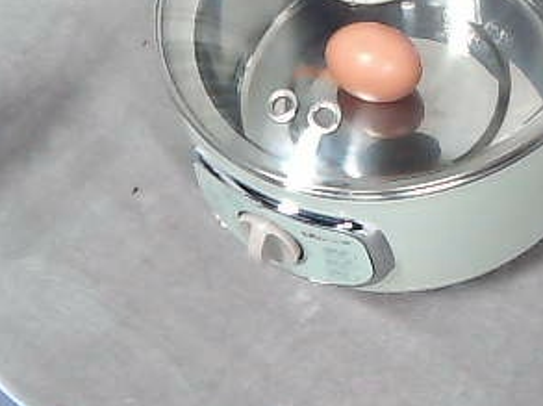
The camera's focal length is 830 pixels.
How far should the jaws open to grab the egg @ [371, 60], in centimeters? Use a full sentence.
The egg @ [371, 60] is approximately 5.2 centimeters in width.
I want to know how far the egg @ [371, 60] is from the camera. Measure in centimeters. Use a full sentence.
The z-distance from the camera to the egg @ [371, 60] is 46.2 centimeters.
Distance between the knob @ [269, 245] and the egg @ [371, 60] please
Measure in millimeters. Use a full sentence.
From the knob @ [269, 245] to the egg @ [371, 60] it is 120 millimeters.
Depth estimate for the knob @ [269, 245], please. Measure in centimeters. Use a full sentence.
The z-distance from the camera to the knob @ [269, 245] is 43.6 centimeters.
